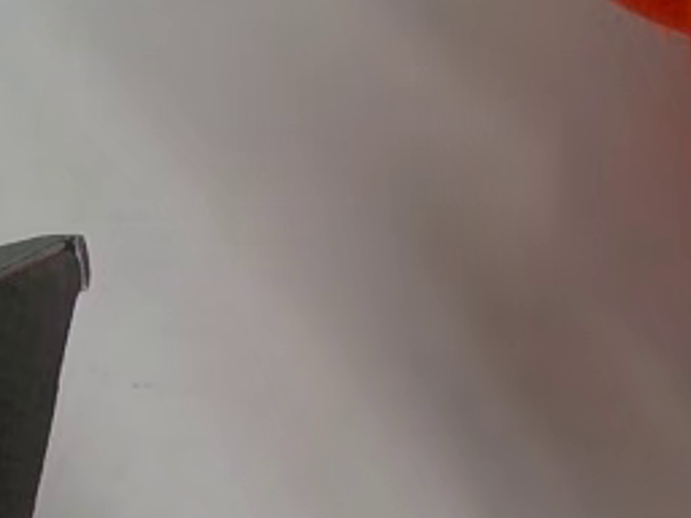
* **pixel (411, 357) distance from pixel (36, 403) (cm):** 8.8
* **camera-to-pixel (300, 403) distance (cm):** 16.9
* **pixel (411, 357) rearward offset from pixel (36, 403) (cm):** 8.0
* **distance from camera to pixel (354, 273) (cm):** 18.1
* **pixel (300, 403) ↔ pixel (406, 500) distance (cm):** 2.3
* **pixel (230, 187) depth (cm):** 19.6
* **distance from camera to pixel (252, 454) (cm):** 16.4
